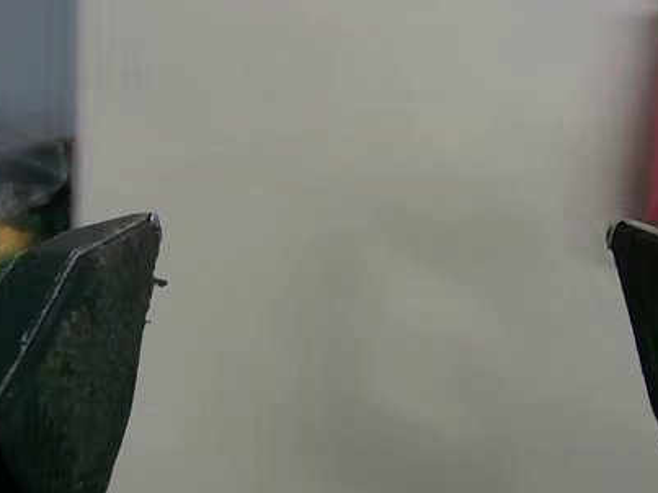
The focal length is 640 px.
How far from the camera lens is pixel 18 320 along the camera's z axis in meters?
0.062

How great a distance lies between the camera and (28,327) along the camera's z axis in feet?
0.203

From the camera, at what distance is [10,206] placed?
92.1 centimetres

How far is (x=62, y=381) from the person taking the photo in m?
0.065

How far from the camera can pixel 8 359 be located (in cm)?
5.8

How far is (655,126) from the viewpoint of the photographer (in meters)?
0.178

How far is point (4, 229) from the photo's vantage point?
3.007 feet

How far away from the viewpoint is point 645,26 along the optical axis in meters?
0.197

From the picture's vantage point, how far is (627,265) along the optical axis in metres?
0.094
